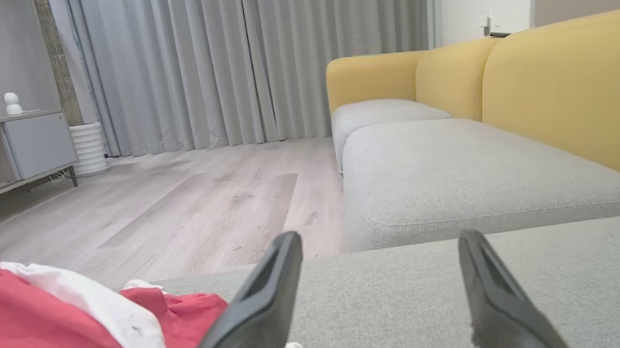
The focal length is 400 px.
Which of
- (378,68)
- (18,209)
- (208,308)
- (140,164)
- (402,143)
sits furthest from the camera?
(140,164)

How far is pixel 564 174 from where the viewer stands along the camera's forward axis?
0.702 metres

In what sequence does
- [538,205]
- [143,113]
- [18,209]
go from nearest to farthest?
1. [538,205]
2. [18,209]
3. [143,113]

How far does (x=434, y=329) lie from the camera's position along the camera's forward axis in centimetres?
28.7

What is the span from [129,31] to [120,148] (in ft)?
3.298

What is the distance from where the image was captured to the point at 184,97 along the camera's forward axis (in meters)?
3.800

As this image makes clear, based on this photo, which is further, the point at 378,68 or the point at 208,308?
the point at 378,68

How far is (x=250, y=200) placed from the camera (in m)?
2.060

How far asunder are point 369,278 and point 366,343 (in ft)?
0.348

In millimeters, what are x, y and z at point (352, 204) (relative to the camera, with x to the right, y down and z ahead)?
(92, 64, 842)

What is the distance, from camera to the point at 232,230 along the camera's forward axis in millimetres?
1698

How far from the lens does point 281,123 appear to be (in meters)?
3.806

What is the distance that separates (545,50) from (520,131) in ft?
0.898

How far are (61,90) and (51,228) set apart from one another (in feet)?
4.858

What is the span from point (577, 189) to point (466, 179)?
19.8 centimetres

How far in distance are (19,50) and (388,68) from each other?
2.509m

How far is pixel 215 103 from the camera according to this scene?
3800 millimetres

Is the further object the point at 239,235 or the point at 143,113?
the point at 143,113

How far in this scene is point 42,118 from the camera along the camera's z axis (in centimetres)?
260.2

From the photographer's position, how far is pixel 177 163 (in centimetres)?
325.3

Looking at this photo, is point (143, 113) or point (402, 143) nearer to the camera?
point (402, 143)

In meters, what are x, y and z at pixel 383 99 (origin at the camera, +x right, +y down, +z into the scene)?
(0.538, -0.541, 2.888)

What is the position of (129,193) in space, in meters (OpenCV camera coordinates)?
(-1.028, 0.121, 2.496)
